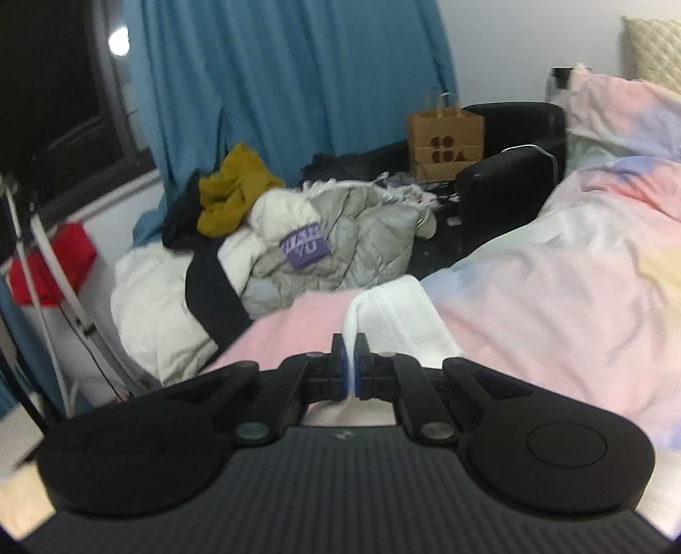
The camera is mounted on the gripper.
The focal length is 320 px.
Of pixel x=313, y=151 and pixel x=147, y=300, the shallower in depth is pixel x=147, y=300.
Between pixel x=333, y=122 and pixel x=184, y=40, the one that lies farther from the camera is pixel x=333, y=122.
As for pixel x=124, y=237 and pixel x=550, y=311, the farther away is pixel x=124, y=237.
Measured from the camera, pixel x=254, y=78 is 38.9 inches away.
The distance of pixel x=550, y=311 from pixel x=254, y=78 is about 46.2 inches.
